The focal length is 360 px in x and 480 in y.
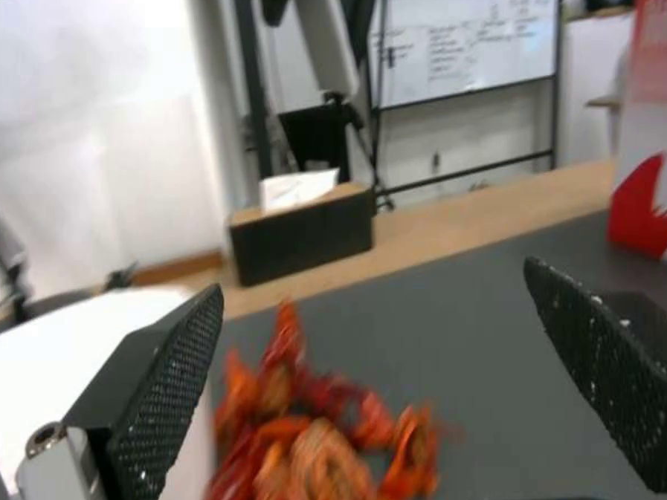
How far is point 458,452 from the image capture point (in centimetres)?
25.9

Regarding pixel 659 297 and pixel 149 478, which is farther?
pixel 659 297

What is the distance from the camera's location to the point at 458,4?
7.811 ft

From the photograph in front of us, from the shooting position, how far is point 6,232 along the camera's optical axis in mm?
499

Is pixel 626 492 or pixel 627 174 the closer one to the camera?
pixel 626 492

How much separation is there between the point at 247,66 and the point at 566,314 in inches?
29.72

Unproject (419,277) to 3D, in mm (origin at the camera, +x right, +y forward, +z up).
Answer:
(116, 487, -28)

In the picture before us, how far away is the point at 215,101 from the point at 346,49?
0.573 meters

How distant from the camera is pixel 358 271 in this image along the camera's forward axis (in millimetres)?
540

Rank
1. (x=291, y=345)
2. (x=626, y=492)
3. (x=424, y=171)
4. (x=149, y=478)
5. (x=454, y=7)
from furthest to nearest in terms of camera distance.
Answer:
(x=424, y=171)
(x=454, y=7)
(x=291, y=345)
(x=626, y=492)
(x=149, y=478)

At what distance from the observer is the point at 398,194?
9.466 ft

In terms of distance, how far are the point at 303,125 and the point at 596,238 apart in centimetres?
215.4

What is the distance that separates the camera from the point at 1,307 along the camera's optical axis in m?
0.621

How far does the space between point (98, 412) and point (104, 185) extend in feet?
2.136

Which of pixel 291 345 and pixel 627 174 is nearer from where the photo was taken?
pixel 291 345

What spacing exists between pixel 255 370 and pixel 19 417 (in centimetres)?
19.0

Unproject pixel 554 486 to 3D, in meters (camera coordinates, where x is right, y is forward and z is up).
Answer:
(0.141, 0.226, -0.114)

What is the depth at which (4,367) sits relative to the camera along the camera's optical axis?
28.9 centimetres

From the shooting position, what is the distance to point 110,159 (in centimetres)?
59.7

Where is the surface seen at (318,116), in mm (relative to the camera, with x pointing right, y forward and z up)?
(-97, 2415, 668)

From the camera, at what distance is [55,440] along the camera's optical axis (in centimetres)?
6.6

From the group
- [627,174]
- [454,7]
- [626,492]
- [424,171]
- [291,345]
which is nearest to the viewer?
[626,492]

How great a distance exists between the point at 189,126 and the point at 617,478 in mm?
618
